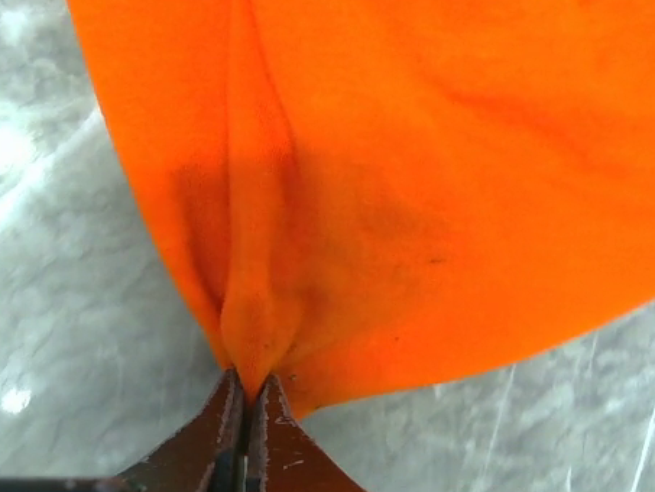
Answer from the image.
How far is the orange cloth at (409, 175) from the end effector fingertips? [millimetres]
75 mm

